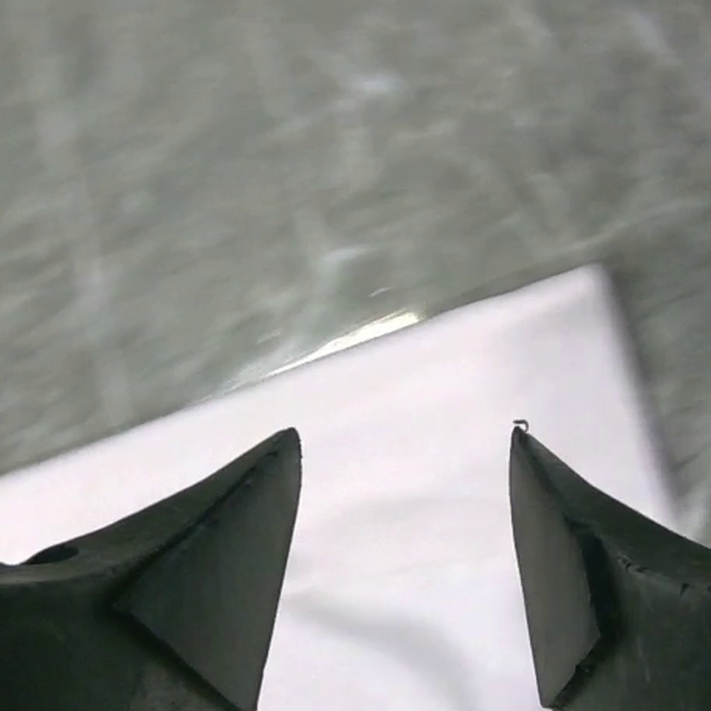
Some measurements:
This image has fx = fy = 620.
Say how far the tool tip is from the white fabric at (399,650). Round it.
16 cm
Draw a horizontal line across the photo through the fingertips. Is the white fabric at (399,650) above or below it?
below
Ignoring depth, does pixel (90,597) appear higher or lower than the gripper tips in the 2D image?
lower
